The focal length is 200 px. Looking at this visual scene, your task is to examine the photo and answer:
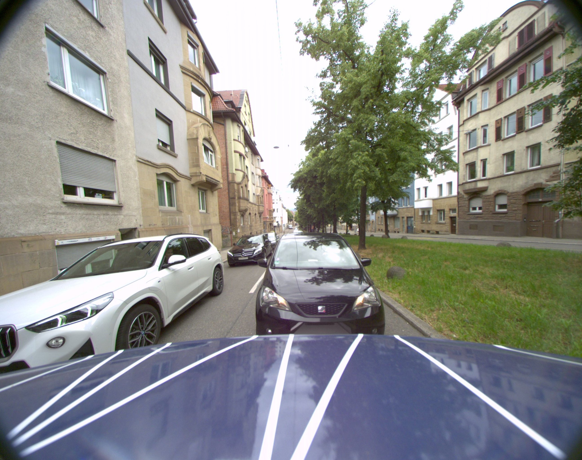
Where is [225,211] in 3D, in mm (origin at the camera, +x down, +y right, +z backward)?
(-2264, -7283, -22418)

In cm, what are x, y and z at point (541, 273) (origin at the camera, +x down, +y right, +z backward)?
(96, 588, -483)

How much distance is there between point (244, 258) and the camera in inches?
362

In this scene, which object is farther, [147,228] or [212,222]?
[212,222]

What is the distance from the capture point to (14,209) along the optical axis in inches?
190

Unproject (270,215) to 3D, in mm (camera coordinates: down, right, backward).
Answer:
(-3997, -5365, -49481)

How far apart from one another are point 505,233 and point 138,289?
25.8m

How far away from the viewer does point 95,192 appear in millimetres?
6883

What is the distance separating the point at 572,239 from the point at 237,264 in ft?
70.8

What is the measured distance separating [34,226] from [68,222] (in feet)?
2.55

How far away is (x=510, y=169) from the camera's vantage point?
698 inches

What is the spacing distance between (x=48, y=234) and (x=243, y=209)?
18.4 m

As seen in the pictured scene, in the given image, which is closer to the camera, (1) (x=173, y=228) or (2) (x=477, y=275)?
(2) (x=477, y=275)

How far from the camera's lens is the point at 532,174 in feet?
51.9

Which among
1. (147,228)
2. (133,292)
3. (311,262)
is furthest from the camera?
(147,228)

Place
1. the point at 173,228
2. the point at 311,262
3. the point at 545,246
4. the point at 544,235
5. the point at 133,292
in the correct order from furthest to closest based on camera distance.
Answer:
the point at 544,235 > the point at 545,246 > the point at 173,228 > the point at 311,262 > the point at 133,292

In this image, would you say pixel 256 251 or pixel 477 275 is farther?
pixel 256 251

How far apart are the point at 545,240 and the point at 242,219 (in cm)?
2691

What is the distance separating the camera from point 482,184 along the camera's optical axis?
19.7m

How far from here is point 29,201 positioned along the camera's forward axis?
5.09m

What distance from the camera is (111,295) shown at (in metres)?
2.52

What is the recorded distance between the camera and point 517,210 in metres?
17.1

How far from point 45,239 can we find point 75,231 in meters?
0.74
